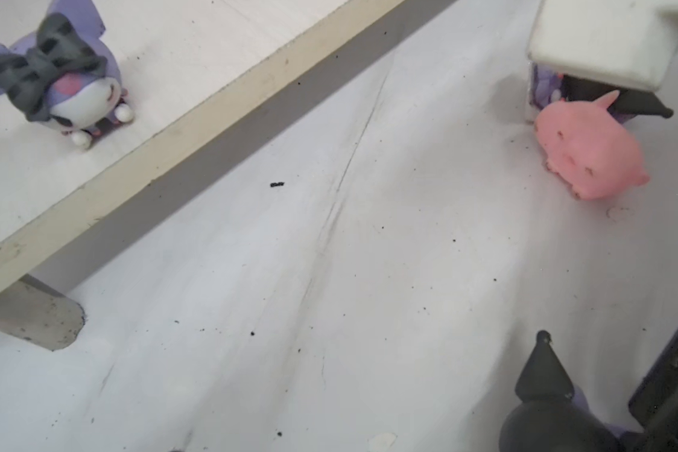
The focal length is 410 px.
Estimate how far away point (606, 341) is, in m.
0.156
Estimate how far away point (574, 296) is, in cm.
16.6
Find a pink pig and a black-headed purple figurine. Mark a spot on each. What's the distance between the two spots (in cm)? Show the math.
Pink pig: at (590, 146), depth ≈ 16.8 cm
Black-headed purple figurine: at (59, 76), depth ≈ 13.6 cm
Difference across the image ≈ 19.6 cm
Depth difference = 16.8 - 13.6 = 3.2 cm
Straight-line distance = √(difference across the image² + depth difference²) = √(19.6² + 3.2²) = 19.9 cm
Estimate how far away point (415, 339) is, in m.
0.169
